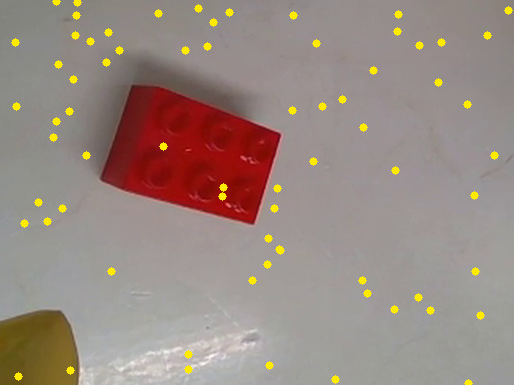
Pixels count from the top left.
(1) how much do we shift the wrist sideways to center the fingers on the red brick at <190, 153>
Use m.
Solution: 0.033m left
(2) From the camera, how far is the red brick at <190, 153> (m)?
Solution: 0.187m
